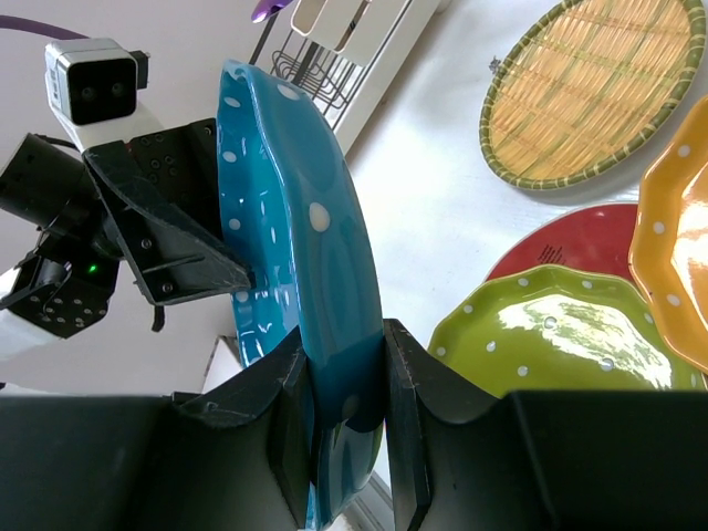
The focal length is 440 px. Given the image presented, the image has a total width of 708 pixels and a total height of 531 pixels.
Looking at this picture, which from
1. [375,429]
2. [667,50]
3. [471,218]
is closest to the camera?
[375,429]

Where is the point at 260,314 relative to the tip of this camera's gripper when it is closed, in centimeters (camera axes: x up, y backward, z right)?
(-0.5, -7.6, -4.6)

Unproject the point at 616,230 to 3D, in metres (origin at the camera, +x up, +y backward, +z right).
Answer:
(0.022, -0.284, 0.175)

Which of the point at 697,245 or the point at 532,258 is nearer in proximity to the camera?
the point at 697,245

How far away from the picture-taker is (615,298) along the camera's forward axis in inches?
10.60

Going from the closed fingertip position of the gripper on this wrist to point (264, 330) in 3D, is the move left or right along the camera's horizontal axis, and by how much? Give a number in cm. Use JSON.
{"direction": "left", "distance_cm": 4.4}

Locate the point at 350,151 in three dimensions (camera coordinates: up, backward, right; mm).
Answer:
(171, -663, 0)

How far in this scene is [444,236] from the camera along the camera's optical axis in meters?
0.45

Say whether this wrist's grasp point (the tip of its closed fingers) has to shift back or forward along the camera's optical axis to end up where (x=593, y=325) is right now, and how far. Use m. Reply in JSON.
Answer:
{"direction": "forward", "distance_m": 0.129}

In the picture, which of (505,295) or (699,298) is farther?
(505,295)

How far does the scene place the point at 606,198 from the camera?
1.040 ft

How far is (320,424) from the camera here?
10.8 cm

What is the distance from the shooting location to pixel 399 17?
521 mm

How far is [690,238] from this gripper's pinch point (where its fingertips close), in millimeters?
206

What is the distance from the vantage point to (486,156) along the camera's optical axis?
1.300ft

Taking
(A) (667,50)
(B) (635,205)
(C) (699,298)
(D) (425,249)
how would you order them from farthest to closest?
(D) (425,249)
(A) (667,50)
(B) (635,205)
(C) (699,298)

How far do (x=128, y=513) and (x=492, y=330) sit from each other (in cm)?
32.5

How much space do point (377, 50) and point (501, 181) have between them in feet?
0.87

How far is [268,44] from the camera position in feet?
2.40

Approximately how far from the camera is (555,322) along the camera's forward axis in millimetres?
297

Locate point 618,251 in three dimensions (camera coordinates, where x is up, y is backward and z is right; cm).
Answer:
(0.8, -28.4, 17.7)

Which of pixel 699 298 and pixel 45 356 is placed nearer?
pixel 699 298

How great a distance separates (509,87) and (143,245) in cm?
34.6

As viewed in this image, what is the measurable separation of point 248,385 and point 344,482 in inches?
1.96

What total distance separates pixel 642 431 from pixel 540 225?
1.168 ft

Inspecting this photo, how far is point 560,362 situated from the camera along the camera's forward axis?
28.6 cm

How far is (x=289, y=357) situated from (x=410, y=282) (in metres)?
0.38
